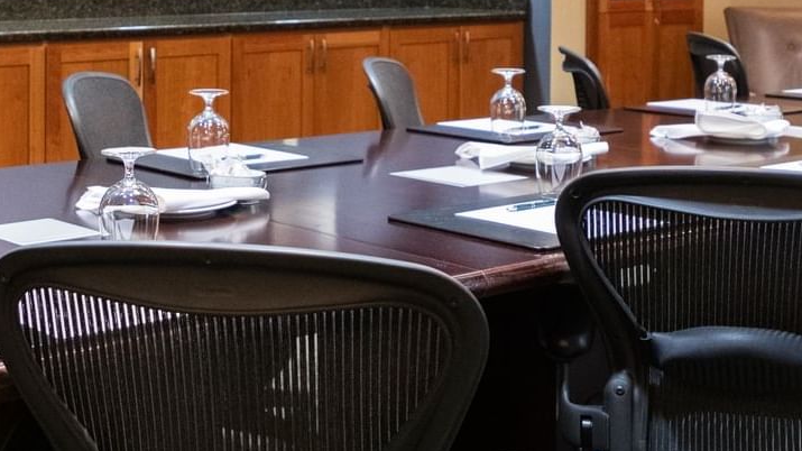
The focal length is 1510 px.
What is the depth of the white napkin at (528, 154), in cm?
352.5
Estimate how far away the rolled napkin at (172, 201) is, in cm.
283.6
